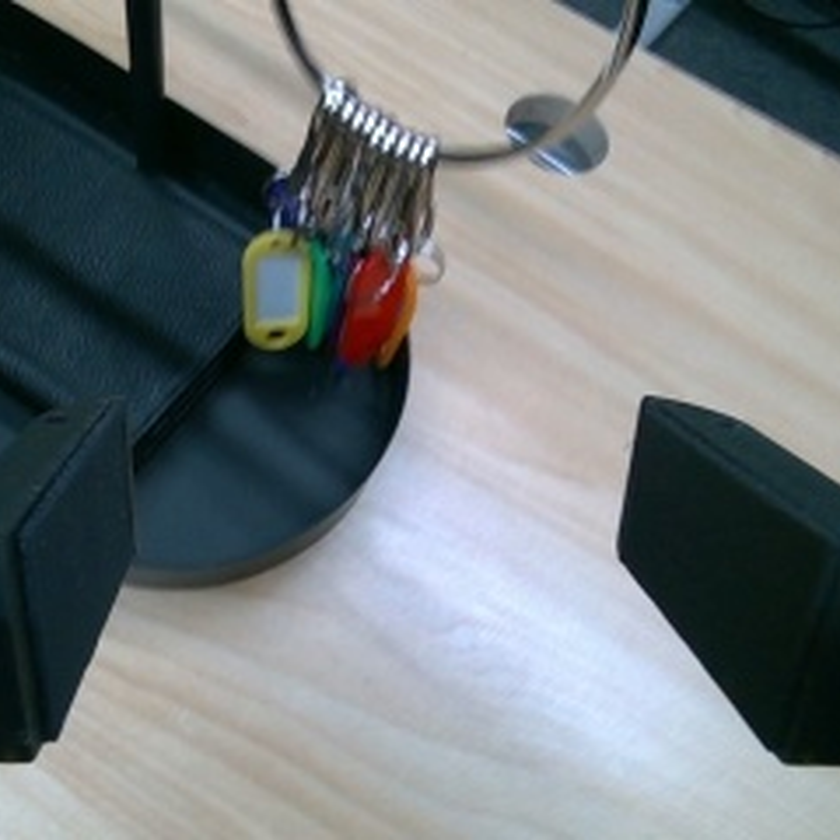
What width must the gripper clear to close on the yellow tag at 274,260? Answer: Close to 2.2 cm.
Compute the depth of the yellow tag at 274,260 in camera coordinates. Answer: About 24.0 cm.
